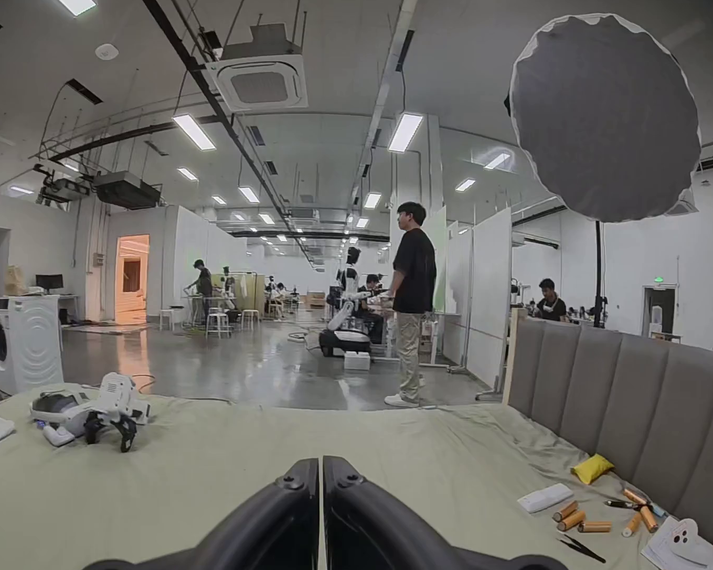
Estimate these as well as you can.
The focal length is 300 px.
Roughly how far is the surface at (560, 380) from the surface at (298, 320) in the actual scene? 20.4 ft
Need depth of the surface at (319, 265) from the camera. 23.6 ft
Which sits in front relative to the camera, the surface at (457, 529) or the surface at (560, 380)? the surface at (457, 529)
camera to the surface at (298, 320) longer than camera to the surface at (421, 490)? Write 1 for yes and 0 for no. 1
